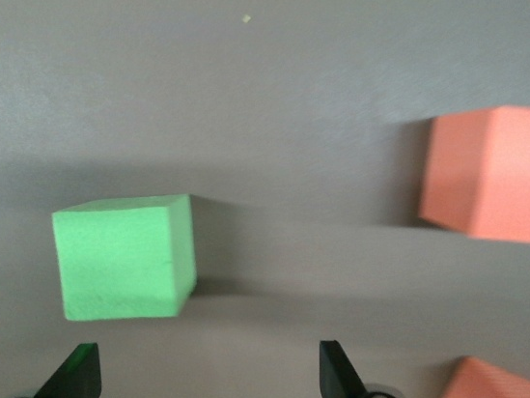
Which way across the photo must the orange block at (482, 184) be dragged so that it reaches the green block at (124, 249)? Answer right or left. -> Left.
Will moving the gripper forward by 30 mm undershoot the orange block at (482, 184) at the fingertips? Answer yes or no. -> No.
moving the gripper 63 mm forward: do the fingertips end up short of the green block at (124, 249)? Answer yes or no. -> No.
Tell me if the green block at (124, 249) is up or down from the orange block at (482, 184) in this photo. -> Down.
